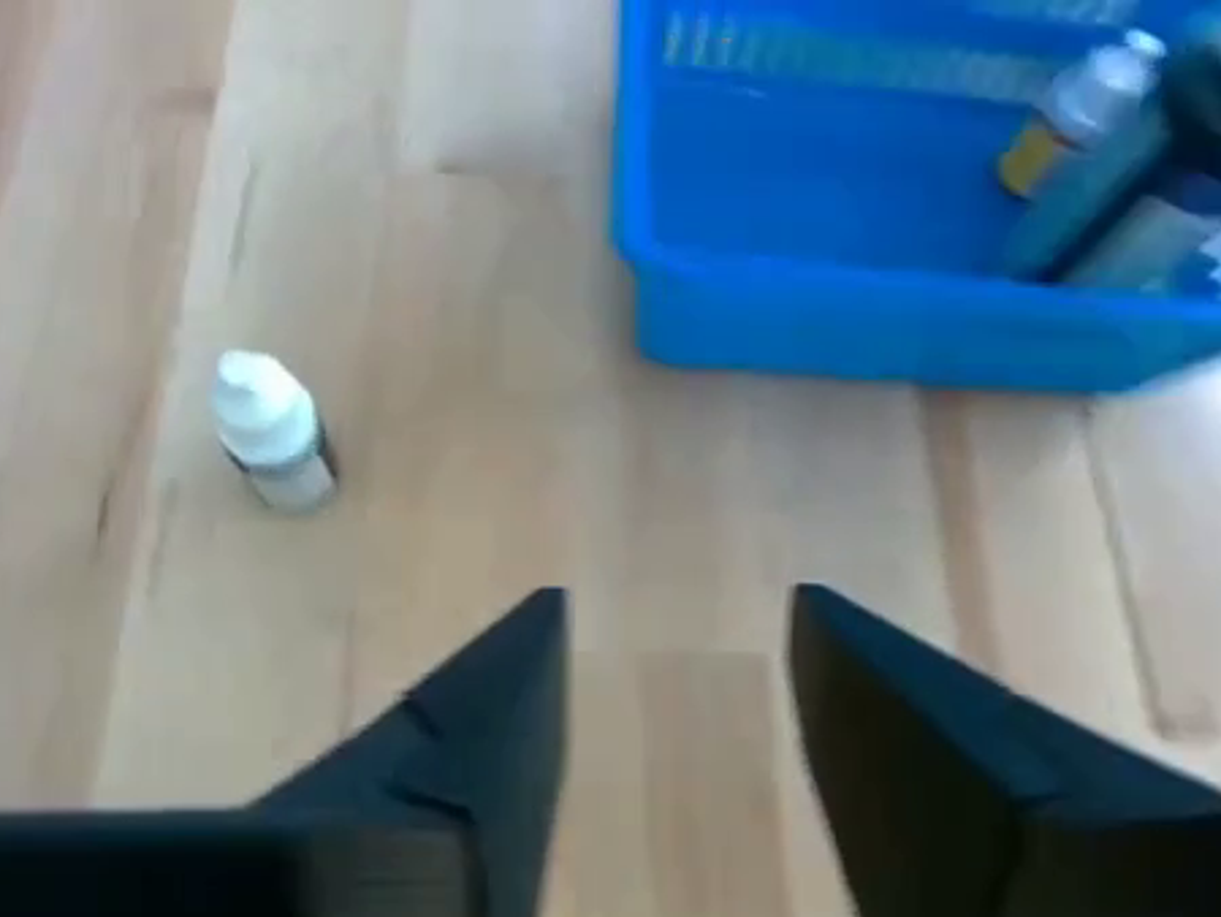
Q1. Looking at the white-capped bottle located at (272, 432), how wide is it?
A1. 18 mm

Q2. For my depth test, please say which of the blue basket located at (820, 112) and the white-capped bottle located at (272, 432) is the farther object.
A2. the blue basket

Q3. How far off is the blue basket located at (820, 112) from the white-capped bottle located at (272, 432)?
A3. 176 mm

